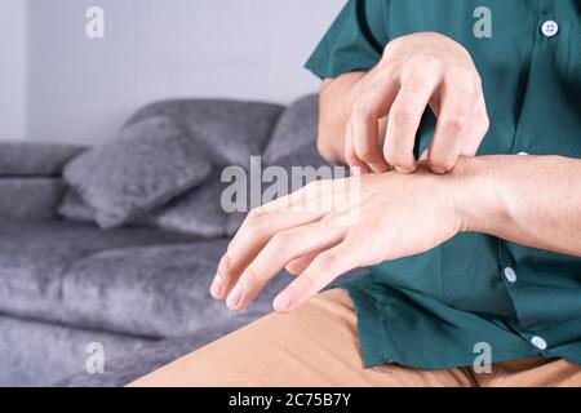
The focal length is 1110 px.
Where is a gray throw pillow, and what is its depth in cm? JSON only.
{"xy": [137, 171], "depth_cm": 325.8}
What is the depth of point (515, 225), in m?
1.165
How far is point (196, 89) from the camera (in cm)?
405.8
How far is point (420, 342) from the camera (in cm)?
131.6
